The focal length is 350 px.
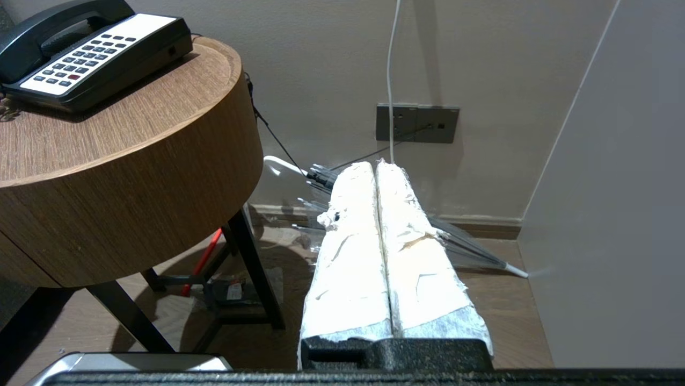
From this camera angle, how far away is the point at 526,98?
0.695m

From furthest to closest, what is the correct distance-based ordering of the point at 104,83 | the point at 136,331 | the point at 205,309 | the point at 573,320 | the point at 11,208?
the point at 205,309 > the point at 573,320 > the point at 136,331 > the point at 104,83 > the point at 11,208

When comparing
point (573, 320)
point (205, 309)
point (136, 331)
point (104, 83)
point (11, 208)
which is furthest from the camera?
point (205, 309)

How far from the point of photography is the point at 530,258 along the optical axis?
878 millimetres

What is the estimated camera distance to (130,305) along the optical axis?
1.703 ft

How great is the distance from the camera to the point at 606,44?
584mm

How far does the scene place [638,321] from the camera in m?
0.487

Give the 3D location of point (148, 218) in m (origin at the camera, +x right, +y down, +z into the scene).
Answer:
(-0.214, 0.028, 0.378)

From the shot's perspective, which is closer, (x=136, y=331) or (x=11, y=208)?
(x=11, y=208)

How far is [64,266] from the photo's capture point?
1.222 feet

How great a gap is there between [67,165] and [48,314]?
792 mm

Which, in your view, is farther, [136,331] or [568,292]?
[568,292]

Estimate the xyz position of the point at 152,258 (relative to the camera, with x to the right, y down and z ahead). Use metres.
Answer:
(-0.227, 0.078, 0.409)

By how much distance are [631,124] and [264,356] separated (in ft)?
2.683

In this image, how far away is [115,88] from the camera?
0.424 meters

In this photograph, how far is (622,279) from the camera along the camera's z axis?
1.713ft

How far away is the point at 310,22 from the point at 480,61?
0.330 meters

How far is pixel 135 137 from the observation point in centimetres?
36.0

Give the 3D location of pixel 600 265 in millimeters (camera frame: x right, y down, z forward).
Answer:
(442, 125, 578)

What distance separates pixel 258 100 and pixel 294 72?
114 mm

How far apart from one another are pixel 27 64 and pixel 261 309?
2.097 feet

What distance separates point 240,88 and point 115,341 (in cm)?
74.4

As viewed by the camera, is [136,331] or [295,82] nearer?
[136,331]
